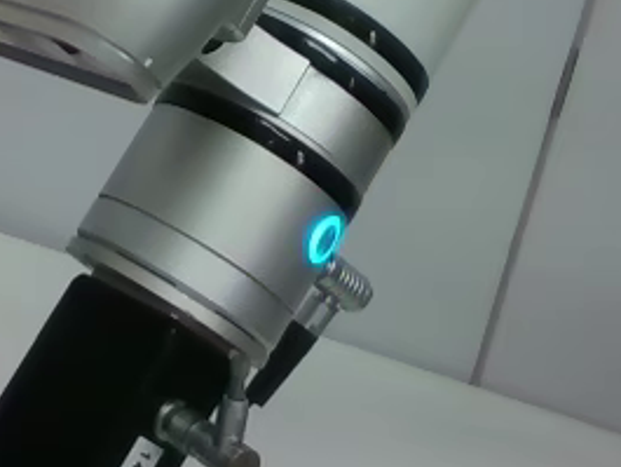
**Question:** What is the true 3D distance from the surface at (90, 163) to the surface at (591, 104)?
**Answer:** Somewhere around 13.0 inches.

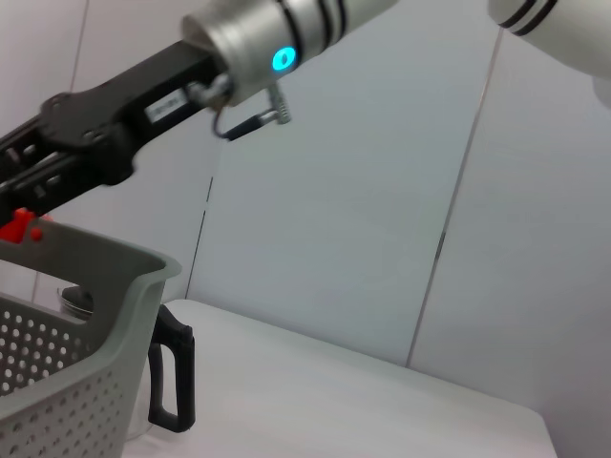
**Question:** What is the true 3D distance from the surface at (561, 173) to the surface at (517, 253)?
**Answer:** Somewhere around 5.1 inches.

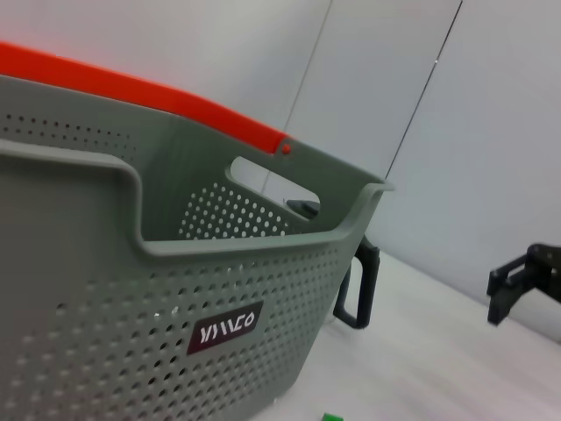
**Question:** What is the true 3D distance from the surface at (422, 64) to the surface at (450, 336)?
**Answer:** Somewhere around 19.4 inches.

